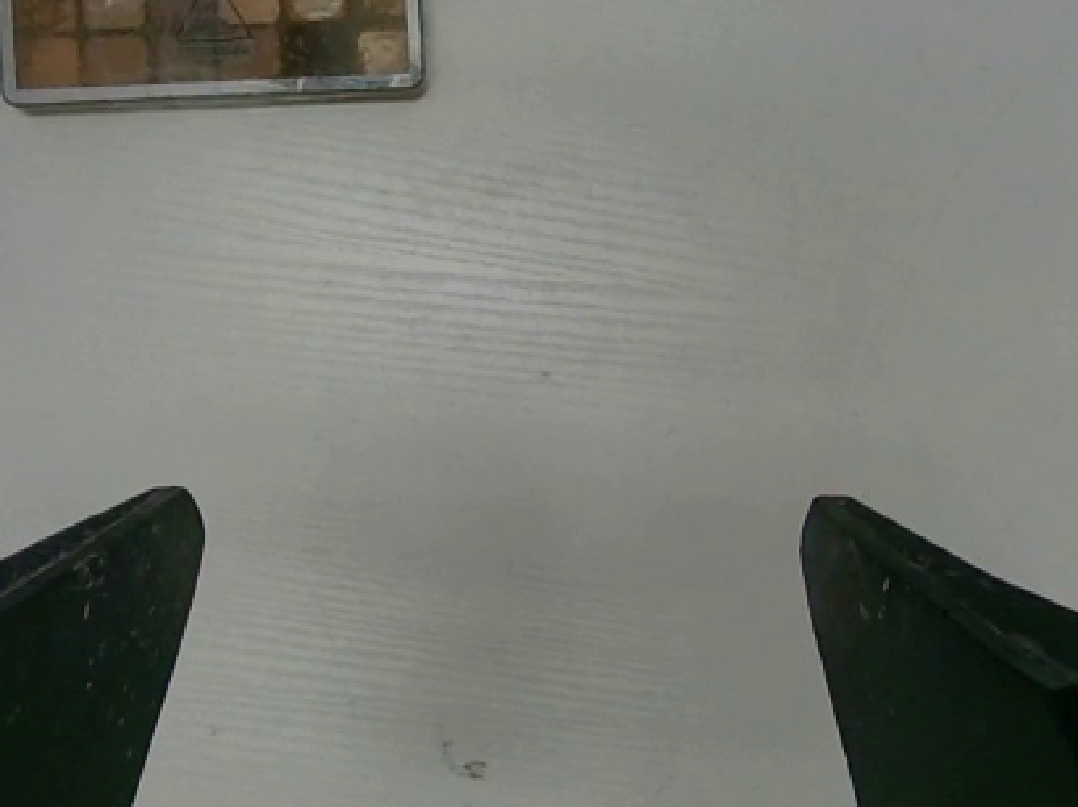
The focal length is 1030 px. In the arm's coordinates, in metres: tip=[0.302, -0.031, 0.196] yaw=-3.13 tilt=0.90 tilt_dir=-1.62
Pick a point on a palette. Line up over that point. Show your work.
Palette: pixel (209, 14)
Spot straight below the gripper: (481, 456)
Gap right in the picture ~ -0.083 m
Gap up in the picture ~ 0.135 m
Picture right, in the arm's axes = (cos(yaw), sin(yaw)) = (cos(-3.13), sin(-3.13)) = (-1.000, -0.012)
Picture up, in the arm's axes = (-sin(yaw), cos(yaw)) = (0.012, -1.000)
Move = gap right * picture right + gap up * picture up = -0.083 * (-1.000, -0.012) + 0.135 * (0.012, -1.000) = (0.085, -0.134) m
Goal = tip + move = (0.302, -0.031) + (0.085, -0.134) = (0.387, -0.165) m
Length of the move = sqrt(0.085**2 + (-0.134)**2) = 0.159 m
Already lined up (within 0.02 m)? 0.159 >= 0.02, so no
